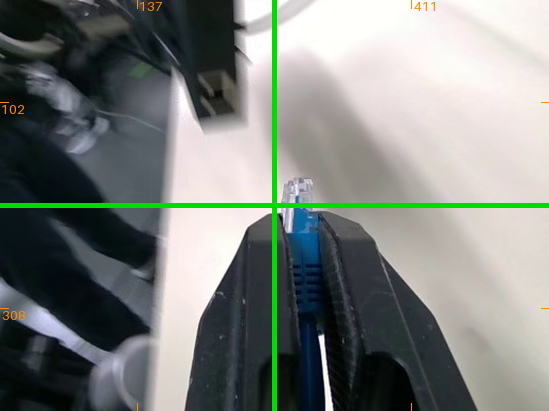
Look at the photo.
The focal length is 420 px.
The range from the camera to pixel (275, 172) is 10.5 inches.
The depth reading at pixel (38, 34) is 10.6 inches.
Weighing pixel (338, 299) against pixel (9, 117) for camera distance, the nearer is pixel (338, 299).
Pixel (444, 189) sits 8.0 inches from the camera.
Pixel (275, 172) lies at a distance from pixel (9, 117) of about 8.0 inches.
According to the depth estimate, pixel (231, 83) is 6.1 inches from the camera.
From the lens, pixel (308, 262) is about 3.4 inches away.
